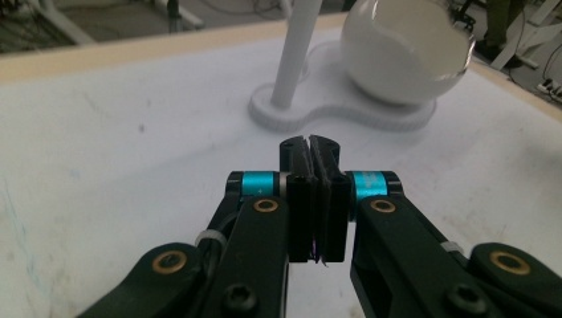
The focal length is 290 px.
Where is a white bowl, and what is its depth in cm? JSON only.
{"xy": [406, 51], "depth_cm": 25.0}
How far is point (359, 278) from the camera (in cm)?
7.8
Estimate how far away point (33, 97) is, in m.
0.225
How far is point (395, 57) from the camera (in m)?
0.258
